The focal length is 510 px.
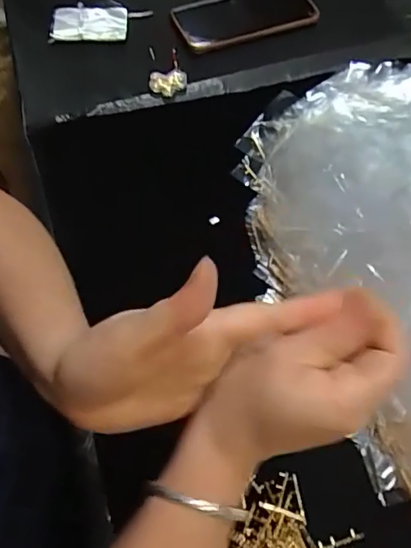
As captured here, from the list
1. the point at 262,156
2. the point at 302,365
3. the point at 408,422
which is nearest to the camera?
the point at 302,365

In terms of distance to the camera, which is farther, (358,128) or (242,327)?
(358,128)

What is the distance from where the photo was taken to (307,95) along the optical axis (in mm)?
551

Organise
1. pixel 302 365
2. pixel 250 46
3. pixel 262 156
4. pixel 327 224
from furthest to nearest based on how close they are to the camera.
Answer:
pixel 250 46, pixel 262 156, pixel 327 224, pixel 302 365

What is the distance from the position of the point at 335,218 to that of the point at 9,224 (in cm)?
26.4

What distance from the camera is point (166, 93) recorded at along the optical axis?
1.806ft

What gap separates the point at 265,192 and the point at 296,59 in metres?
0.19

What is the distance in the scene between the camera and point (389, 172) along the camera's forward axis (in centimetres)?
43.9

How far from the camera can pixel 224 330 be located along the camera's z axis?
0.26m

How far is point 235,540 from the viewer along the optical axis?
35.8cm

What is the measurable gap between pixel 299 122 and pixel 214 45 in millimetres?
153

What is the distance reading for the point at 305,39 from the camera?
0.59 m

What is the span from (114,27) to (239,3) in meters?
0.15

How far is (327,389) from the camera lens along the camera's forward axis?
0.25 m

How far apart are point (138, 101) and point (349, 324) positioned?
1.243 feet

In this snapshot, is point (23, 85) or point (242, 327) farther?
point (23, 85)

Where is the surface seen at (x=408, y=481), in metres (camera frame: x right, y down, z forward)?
(0.148, 0.151, 0.378)

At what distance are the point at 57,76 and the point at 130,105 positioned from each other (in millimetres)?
86

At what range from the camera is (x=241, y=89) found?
22.04 inches

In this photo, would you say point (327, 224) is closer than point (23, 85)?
Yes

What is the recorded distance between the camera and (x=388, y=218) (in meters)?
0.42

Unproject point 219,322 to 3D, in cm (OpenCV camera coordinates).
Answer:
(0.7, 2.5, 26.3)

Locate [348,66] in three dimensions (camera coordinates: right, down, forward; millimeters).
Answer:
(152, -219, 549)
